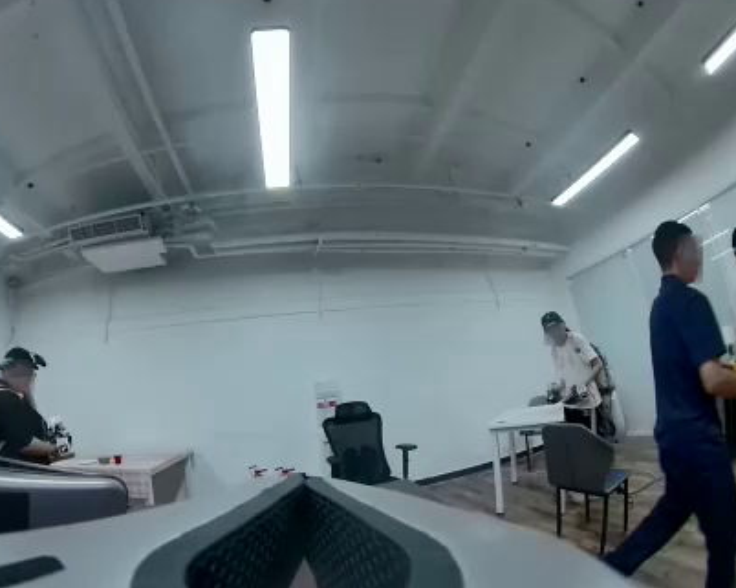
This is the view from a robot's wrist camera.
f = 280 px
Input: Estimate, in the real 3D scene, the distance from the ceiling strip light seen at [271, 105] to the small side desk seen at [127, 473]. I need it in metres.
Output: 2.858 metres
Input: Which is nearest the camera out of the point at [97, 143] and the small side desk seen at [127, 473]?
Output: the small side desk seen at [127, 473]
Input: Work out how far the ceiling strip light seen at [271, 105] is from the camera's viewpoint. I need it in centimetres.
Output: 156.6 centimetres
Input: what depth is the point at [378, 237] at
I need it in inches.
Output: 127.1 inches
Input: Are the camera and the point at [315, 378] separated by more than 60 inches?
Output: yes
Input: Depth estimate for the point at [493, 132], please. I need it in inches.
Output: 130.7 inches
